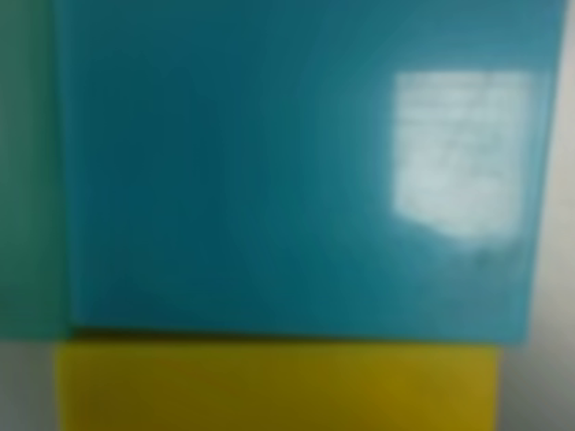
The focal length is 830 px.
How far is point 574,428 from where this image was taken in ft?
0.40

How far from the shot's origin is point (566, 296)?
0.382 feet

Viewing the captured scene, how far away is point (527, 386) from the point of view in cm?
11.9

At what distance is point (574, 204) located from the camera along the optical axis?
11.3 cm

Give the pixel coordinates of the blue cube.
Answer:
(304, 129)

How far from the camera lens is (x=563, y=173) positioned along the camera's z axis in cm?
11.3

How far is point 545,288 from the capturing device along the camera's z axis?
11.6 centimetres
